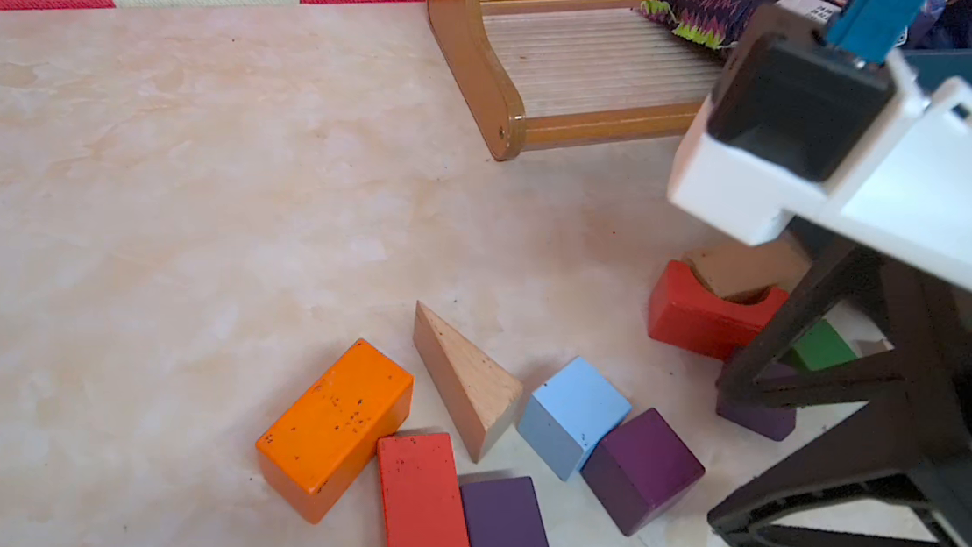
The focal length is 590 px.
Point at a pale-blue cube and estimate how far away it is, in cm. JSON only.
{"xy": [578, 405], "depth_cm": 23.5}
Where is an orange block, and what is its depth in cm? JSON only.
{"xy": [315, 449], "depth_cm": 21.4}
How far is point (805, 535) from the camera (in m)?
0.194
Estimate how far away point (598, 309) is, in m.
0.306
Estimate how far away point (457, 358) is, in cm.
24.4
